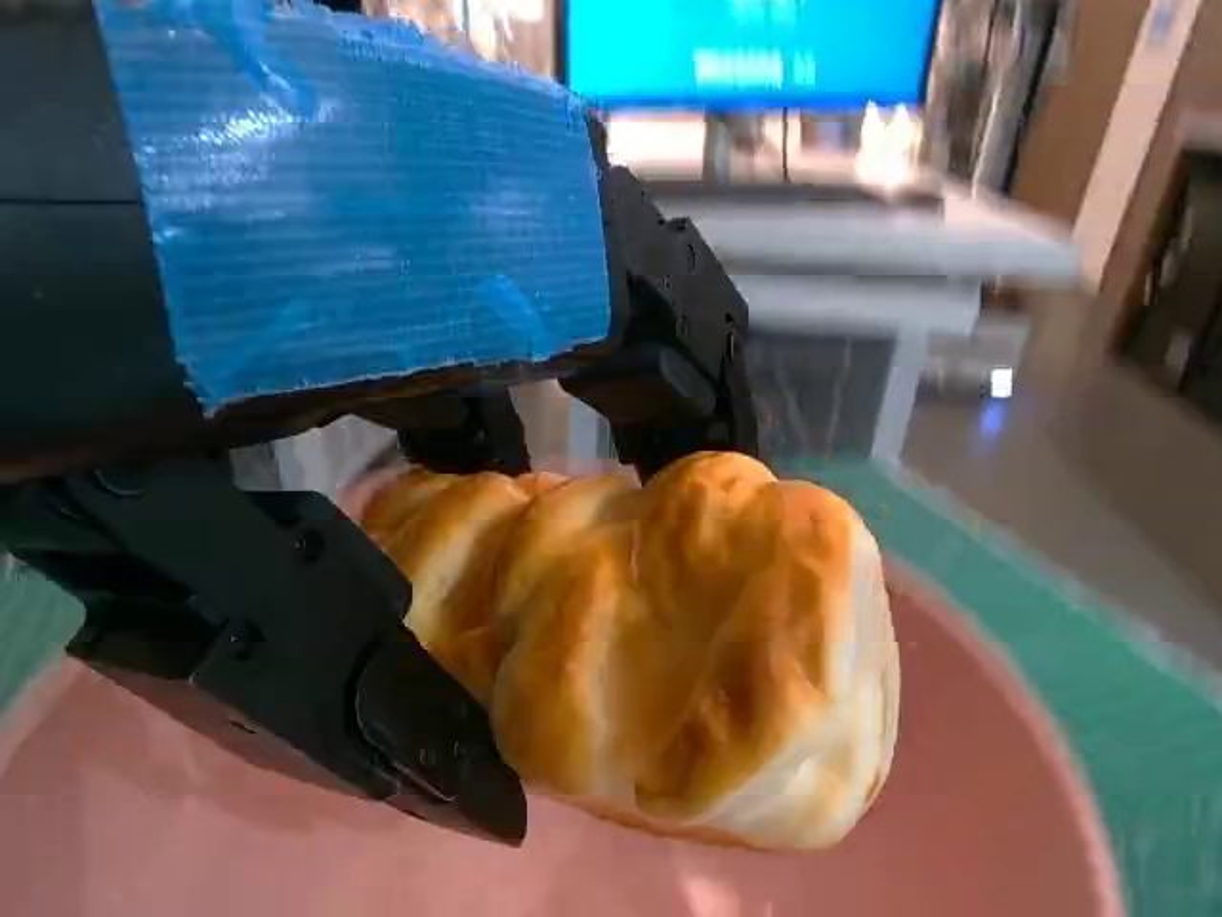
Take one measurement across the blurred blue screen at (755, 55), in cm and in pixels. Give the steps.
Actual span ≈ 48.1 cm
Edges: (566, 55), (925, 55)
Apparent span = 925 - 566 = 359 px
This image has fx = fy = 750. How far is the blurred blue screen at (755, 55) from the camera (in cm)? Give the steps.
Distance from the camera = focal length × actual span / apparent span = 750 × 48.1 / 359 = 100.5 cm
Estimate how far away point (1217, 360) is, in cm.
205.0
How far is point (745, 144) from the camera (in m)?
1.067
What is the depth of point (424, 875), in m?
0.202
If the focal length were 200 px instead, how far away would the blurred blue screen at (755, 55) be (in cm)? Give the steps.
Distance from the camera = focal length × actual span / apparent span = 200 × 48.1 / 359 = 26.8 cm
